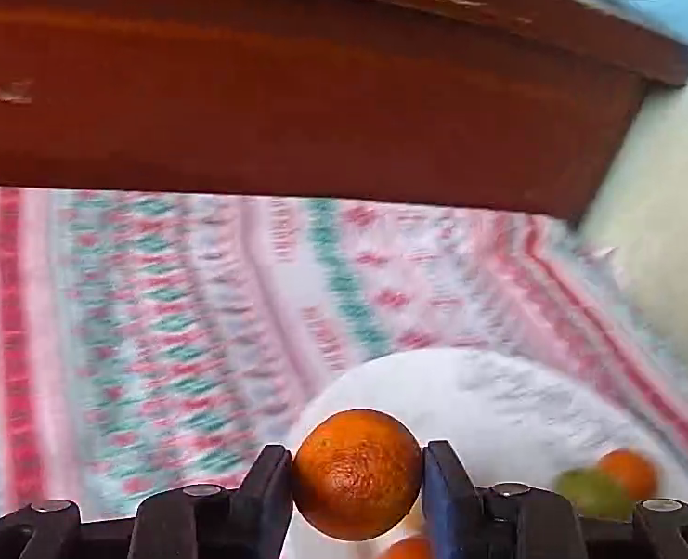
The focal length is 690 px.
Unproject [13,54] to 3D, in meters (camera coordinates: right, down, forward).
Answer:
(-0.145, -0.099, 0.268)

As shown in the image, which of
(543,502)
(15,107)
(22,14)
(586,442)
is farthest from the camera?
(586,442)

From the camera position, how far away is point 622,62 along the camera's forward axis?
38.6 centimetres

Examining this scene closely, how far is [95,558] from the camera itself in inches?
3.54

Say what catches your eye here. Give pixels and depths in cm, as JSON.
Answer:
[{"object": "mandarin", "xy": [356, 473], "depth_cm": 13.5}, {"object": "white plate", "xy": [510, 396], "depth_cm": 31.4}]

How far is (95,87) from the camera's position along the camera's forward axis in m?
0.294

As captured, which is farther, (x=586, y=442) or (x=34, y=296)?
(x=586, y=442)

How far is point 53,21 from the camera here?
0.874ft

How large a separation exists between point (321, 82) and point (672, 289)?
272 mm

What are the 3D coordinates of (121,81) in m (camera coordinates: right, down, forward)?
(-0.102, -0.091, 0.297)

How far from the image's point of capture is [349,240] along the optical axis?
0.379m

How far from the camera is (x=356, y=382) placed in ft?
0.934

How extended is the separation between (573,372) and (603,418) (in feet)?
0.147

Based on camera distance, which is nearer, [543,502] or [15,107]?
[543,502]

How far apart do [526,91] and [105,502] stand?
12.47 inches

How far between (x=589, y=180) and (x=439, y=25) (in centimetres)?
18.8

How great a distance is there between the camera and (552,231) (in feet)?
1.512

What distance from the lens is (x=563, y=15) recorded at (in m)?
0.348
